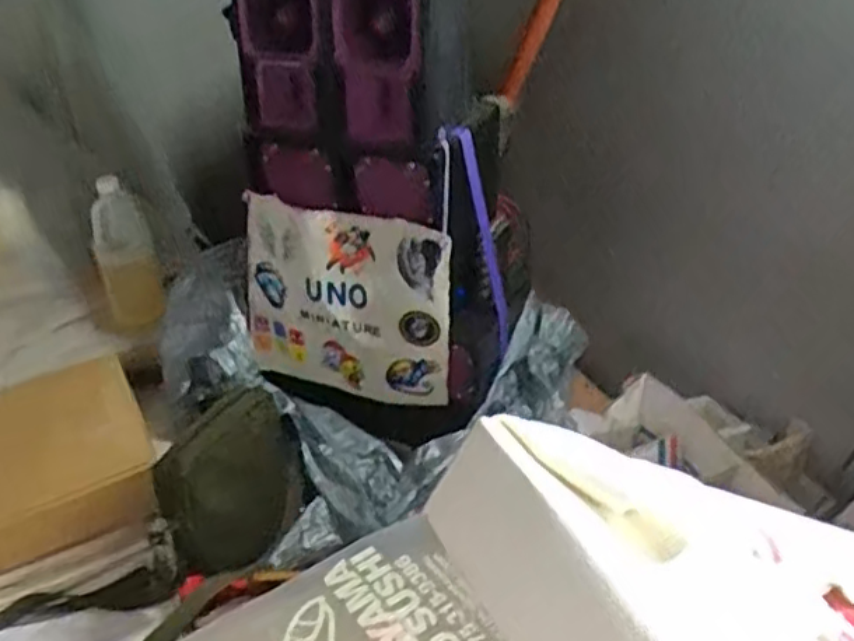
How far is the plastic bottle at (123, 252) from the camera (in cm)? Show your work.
Edges: (104, 175), (145, 327)
Physical size ≈ 23.9 cm
Size in pixels = √((145 − 104)² + (327 − 175)²) = 157 px
Focal length ≈ 800 px
Distance = focal length × physical size / size in pixels = 800 × 23.9 / 157 = 121.8 cm
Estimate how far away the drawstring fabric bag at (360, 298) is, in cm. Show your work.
Edges: (249, 191), (445, 404)
Physical size ≈ 36.7 cm
Size in pixels = √((445 − 249)² + (404 − 191)²) = 289 px
Distance = focal length × physical size / size in pixels = 800 × 36.7 / 289 = 101.6 cm
